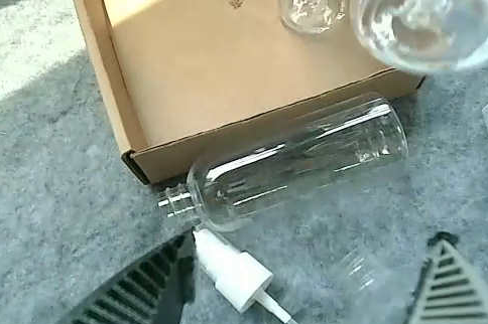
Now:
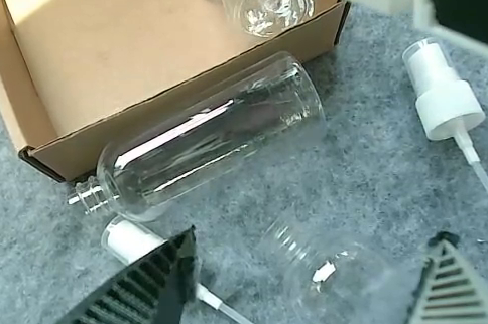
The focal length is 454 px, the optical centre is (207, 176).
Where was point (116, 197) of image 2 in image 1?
[200, 205]
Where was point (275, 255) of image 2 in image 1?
[343, 281]
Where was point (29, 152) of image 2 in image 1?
[131, 155]
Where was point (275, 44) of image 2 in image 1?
[367, 84]
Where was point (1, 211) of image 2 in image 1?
[87, 204]
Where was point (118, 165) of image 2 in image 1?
[209, 177]
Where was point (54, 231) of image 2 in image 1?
[135, 229]
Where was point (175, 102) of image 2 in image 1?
[268, 126]
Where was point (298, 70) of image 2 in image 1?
[389, 111]
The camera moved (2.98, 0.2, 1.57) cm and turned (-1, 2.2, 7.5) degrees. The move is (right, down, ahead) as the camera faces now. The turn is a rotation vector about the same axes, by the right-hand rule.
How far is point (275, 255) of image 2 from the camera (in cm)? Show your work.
Match in image 1: (343, 281)
Lens distortion: small
Corrected for the turn = (343, 281) rotated by (1, -2.2, -7.5) degrees = (336, 254)
Disparity in x = 336 - 275 = 61 px
Pixels from centre = 336 - 207 = 129 px
Depth = (focal length * move right - pixels from centre * move ahead) / disparity = (454 * 2.98 - 129 * 1.57) / 61 = (1352.92 - 202.53) / 61 = 1150.39 / 61 = 18.9 cm
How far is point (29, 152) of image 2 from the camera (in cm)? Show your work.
Match in image 1: (131, 155)
Lens distortion: small
Corrected for the turn = (131, 155) rotated by (1, -2.2, -7.5) degrees = (110, 158)
Disparity in x = 110 - 29 = 81 px
Pixels from centre = 110 - 207 = -97 px
Depth = (focal length * move right - pixels from centre * move ahead) / disparity = (454 * 2.98 - (-97) * 1.57) / 81 = (1352.92 - (-152.29)) / 81 = 1505.21 / 81 = 18.6 cm
